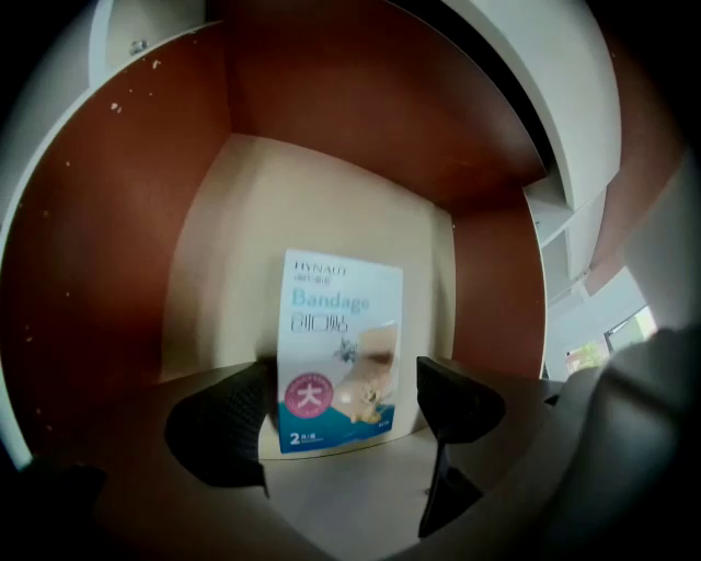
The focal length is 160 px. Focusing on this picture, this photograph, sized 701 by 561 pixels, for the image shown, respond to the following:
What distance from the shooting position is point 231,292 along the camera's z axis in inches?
3.46

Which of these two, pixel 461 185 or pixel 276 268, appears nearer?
pixel 276 268

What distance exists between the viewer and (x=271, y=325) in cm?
9.5

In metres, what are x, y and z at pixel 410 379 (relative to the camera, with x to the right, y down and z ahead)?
(0.057, 0.091, 0.139)

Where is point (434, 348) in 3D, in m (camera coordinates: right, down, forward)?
(0.089, 0.069, 0.157)

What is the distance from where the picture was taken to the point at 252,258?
0.095 metres

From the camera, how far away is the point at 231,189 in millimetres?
92

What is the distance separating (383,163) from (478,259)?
0.146 m

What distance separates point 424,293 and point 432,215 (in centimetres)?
9.6

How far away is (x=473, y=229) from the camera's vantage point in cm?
16.9

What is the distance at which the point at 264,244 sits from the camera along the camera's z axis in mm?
99

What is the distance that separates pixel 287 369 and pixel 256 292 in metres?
0.050

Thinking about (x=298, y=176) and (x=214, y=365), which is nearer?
(x=214, y=365)

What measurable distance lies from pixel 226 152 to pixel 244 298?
11.3 centimetres

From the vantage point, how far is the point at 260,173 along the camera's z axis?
10.1 centimetres

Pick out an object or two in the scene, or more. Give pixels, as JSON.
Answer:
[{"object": "open drawer", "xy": [111, 274]}]

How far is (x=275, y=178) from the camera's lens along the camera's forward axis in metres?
0.106

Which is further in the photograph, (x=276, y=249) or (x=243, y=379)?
(x=276, y=249)
